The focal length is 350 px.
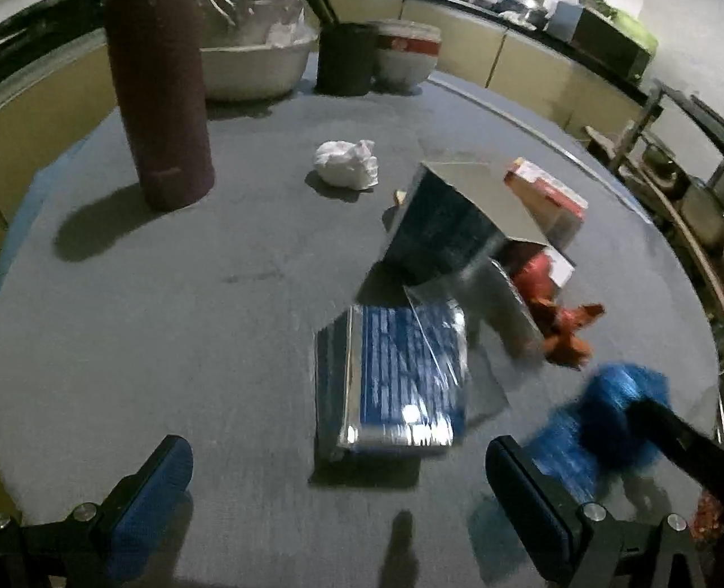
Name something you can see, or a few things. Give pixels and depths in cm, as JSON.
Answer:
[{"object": "round table", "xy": [124, 347], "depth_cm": 16.4}, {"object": "blue foil packet", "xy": [397, 381], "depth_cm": 13.9}, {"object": "grey table", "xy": [141, 319], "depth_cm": 17.7}]

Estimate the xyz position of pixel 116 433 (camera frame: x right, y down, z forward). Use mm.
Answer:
(-127, 69, 135)

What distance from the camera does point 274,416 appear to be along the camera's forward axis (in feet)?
0.527

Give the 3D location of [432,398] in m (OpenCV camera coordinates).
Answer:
(0.030, 0.043, 0.137)

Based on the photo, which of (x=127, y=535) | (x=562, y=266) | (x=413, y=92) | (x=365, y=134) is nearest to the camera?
(x=127, y=535)

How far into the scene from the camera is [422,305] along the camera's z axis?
170 mm

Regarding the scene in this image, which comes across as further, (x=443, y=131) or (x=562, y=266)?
(x=443, y=131)

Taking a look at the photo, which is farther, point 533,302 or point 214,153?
point 214,153

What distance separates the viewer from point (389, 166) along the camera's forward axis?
312mm

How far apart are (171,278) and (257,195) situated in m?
0.098

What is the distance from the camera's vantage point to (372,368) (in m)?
0.143

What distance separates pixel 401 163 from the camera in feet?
1.051

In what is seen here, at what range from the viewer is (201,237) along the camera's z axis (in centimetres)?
22.3

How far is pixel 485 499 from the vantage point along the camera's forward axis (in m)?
0.152

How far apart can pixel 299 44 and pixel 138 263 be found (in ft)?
1.016

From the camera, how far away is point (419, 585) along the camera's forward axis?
0.395 feet

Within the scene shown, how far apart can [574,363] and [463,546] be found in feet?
0.504

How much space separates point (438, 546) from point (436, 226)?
163mm
